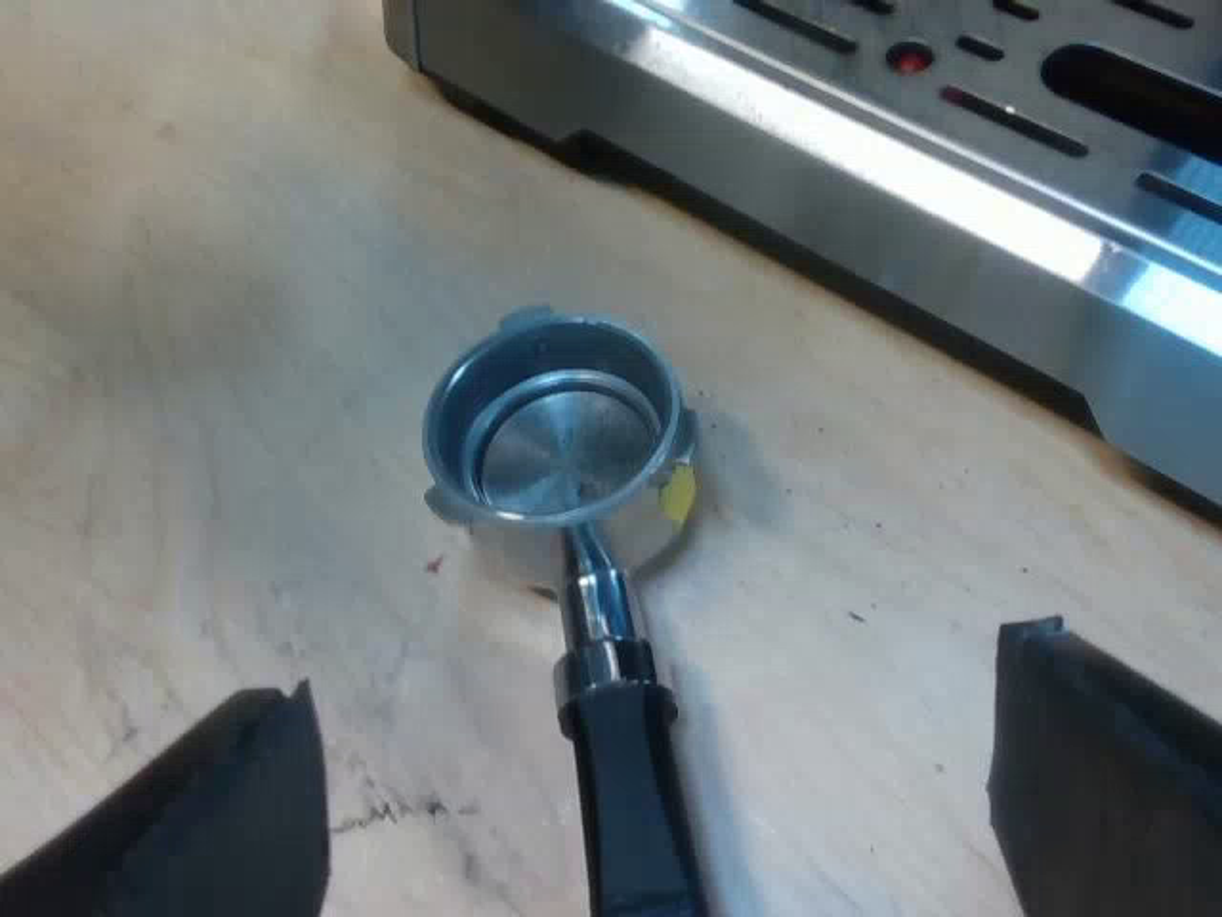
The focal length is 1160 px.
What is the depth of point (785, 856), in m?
0.25
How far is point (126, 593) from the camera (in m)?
0.30
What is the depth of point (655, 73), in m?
0.29
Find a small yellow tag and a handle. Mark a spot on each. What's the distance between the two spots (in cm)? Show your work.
Small yellow tag: pixel (676, 497), depth ~ 26.6 cm
Handle: pixel (634, 816), depth ~ 23.2 cm
Gap in the image plane ~ 6.4 cm
Depth gap = 26.6 - 23.2 = 3.4 cm
Straight-line distance = sqrt(gap in the image plane**2 + depth gap**2) = sqrt(6.4**2 + 3.4**2) = 7.2 cm
